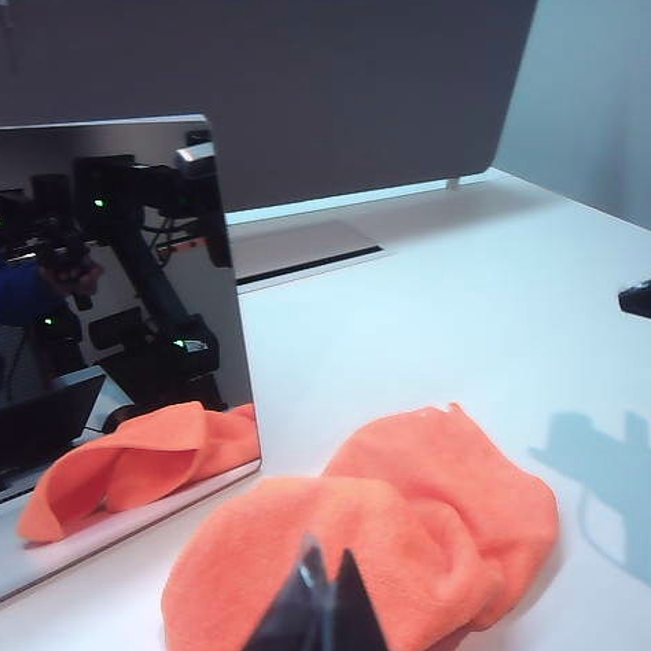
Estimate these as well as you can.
How far does the cloth seen at (404,532) sit to either side of the jaws?
=> Right by 1.6 cm.
Would the gripper still be short of the cloth seen at (404,532) after advancing 40 cm in the direction it points?
=> No.
